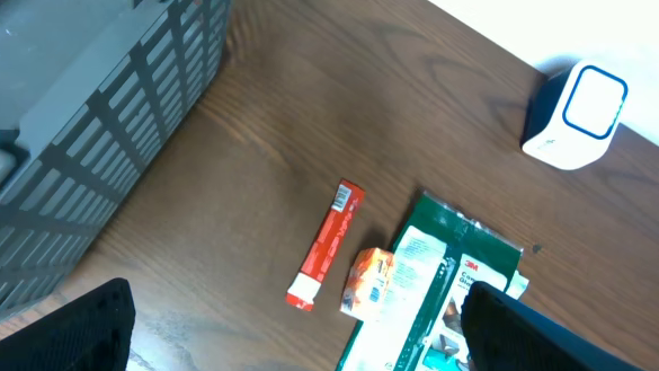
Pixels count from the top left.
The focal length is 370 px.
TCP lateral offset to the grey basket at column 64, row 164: 14 centimeters to the left
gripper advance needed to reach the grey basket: 12 centimeters
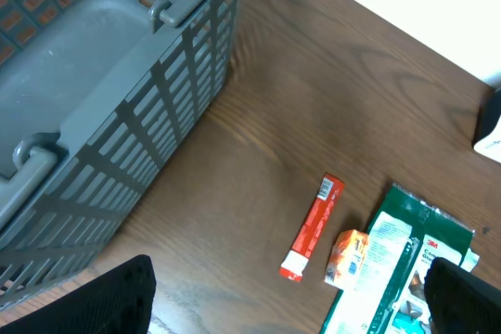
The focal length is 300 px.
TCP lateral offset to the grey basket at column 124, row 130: 13 centimeters to the left
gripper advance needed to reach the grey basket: 14 centimeters
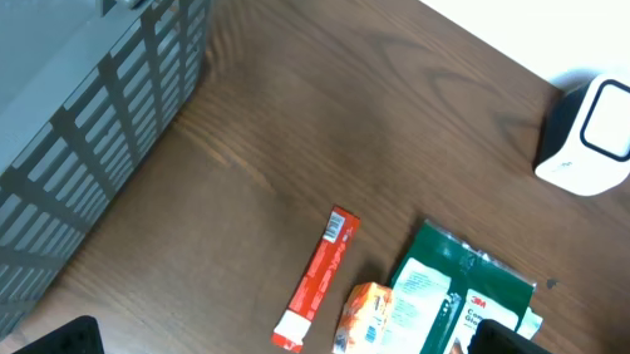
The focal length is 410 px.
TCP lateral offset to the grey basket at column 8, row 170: 13 centimeters to the left
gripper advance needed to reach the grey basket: 10 centimeters
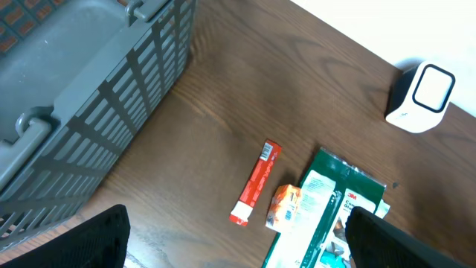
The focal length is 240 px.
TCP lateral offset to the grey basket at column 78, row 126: 14 centimeters to the left
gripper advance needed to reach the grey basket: 11 centimeters
